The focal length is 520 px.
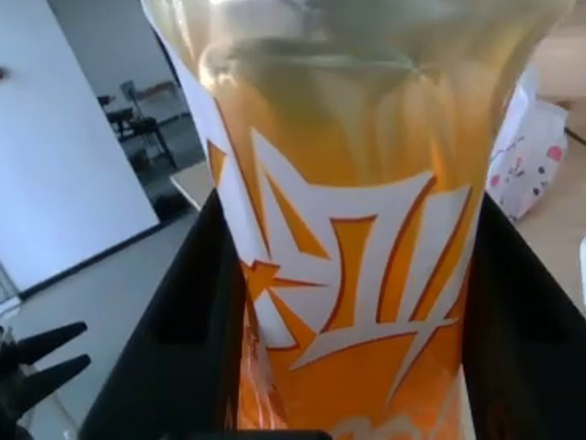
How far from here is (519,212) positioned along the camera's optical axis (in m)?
0.50

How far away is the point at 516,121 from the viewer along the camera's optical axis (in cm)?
46.5

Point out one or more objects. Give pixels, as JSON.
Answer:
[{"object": "bottle", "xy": [349, 238]}]

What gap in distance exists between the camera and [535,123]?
0.50 meters

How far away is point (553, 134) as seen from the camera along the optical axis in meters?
0.51

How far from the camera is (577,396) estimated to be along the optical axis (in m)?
0.07

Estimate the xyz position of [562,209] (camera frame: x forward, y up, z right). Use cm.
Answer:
(51.6, 1.0, 27.3)

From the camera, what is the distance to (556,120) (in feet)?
1.71

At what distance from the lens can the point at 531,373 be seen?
0.243 feet

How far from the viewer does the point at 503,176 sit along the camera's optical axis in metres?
0.47

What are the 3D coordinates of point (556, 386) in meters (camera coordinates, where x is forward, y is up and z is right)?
(0.072, -0.023, 0.037)
